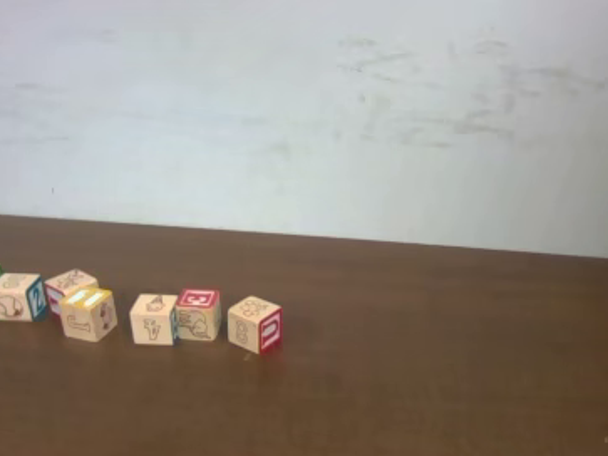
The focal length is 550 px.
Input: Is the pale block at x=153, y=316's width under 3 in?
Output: Yes
